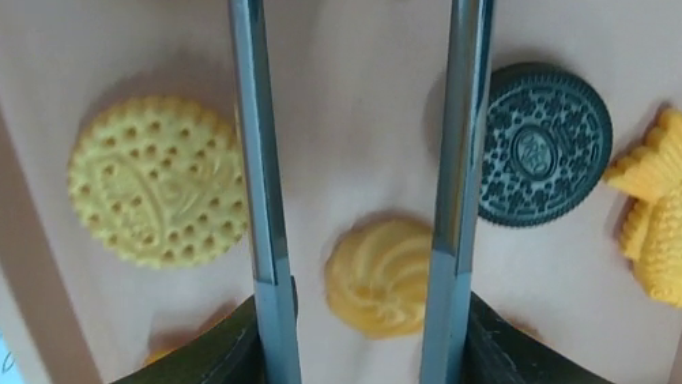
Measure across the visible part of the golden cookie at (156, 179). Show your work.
True span: about 4.6 cm
Edge pixels: (153, 96), (160, 265)
Apparent span = sqrt((160 - 153)^2 + (265 - 96)^2) = 169 px
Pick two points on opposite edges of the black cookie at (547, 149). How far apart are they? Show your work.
True span: about 4.4 cm
Edge pixels: (540, 224), (555, 66)
Apparent span = sqrt((555 - 540)^2 + (224 - 66)^2) = 159 px
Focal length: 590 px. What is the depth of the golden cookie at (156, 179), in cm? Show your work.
Depth = focal length * true span / apparent span = 590 * 4.6 / 169 = 16.1 cm
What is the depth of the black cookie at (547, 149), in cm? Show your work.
Depth = focal length * true span / apparent span = 590 * 4.4 / 159 = 16.3 cm
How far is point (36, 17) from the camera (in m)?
0.139
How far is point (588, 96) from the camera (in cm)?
15.5
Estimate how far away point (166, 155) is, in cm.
14.9
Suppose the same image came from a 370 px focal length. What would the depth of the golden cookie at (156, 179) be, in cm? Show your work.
Depth = focal length * true span / apparent span = 370 * 4.6 / 169 = 10.1 cm
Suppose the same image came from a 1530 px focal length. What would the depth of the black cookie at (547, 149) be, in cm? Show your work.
Depth = focal length * true span / apparent span = 1530 * 4.4 / 159 = 42.3 cm
